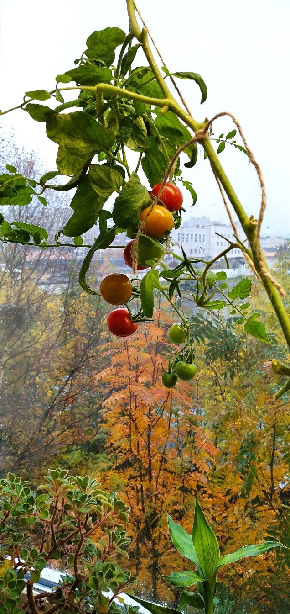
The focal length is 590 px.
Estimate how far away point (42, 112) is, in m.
0.549
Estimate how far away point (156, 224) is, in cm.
56.8
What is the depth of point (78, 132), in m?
0.554
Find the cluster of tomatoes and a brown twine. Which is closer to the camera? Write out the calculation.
Cluster of tomatoes: pixel (124, 285), depth ~ 64.2 cm
Brown twine: pixel (261, 205), depth ~ 48.9 cm
Depths: 48.9 < 64.2
Answer: brown twine
